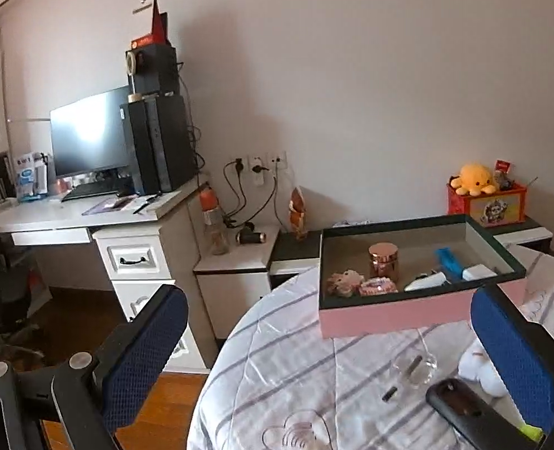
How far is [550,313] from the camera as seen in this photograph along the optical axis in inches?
13.08

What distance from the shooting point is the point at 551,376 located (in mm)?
53

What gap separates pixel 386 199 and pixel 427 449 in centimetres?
134.1

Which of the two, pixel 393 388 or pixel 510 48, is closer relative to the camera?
pixel 393 388

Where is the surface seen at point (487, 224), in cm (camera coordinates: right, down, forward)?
(87.8, 1.7, 125.2)

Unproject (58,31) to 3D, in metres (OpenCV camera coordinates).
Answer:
(-1.305, -1.024, 1.426)

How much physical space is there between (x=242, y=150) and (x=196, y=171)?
0.739 feet

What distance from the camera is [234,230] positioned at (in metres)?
1.555

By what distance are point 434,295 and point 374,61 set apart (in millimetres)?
1210

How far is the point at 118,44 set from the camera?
4.621 feet

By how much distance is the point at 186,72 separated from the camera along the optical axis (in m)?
1.411

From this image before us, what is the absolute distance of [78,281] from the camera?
1981 mm

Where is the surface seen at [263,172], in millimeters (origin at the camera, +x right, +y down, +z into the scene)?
(-63, -231, 1506)

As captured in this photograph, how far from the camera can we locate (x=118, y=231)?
1.106 metres

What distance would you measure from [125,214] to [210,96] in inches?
26.55

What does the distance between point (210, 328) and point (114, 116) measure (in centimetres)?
100.9

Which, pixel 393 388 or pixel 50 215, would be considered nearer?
pixel 393 388

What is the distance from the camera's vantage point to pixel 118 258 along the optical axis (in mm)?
1144

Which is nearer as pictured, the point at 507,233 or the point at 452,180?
the point at 507,233

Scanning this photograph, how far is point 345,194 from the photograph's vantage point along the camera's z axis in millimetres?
1500

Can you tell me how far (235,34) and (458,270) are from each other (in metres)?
1.329
